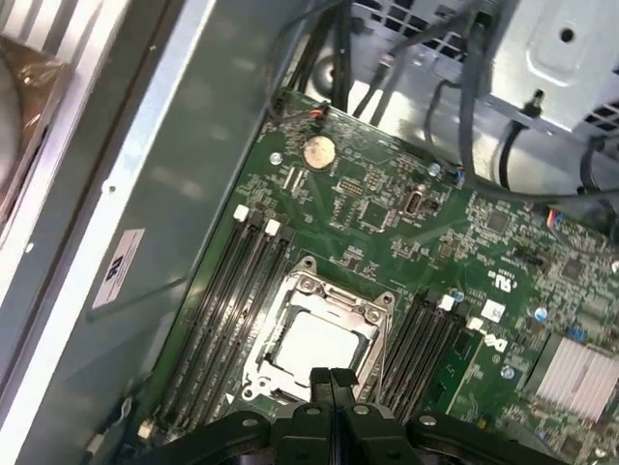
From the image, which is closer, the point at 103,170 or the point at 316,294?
the point at 103,170

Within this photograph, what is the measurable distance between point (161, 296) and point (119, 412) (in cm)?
8.4

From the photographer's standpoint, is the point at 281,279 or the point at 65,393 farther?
the point at 281,279

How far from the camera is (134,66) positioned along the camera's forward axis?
0.313ft

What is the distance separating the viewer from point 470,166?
0.211m

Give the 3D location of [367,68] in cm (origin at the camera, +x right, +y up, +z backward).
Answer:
(4.0, 11.6, -26.1)

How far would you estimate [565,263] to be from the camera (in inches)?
9.85

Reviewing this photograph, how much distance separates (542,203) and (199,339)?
240 mm

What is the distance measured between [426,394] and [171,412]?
16.7cm

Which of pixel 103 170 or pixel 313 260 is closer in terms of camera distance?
pixel 103 170

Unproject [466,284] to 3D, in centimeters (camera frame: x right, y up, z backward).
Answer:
(10.4, -3.0, -25.1)

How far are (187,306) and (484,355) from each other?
200 mm

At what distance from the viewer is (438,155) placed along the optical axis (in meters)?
0.258

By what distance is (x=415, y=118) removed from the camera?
0.261 meters

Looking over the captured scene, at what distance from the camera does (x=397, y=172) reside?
0.248 meters

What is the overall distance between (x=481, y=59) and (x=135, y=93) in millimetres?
150

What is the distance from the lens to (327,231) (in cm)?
25.0

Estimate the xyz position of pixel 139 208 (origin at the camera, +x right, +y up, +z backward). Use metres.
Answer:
(-0.059, 0.010, -0.134)

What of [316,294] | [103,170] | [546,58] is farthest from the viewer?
[316,294]

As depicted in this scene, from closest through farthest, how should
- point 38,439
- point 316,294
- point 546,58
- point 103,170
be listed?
point 103,170, point 38,439, point 546,58, point 316,294

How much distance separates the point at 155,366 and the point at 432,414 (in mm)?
202

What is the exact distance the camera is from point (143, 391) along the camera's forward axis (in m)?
0.253

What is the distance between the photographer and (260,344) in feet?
0.823
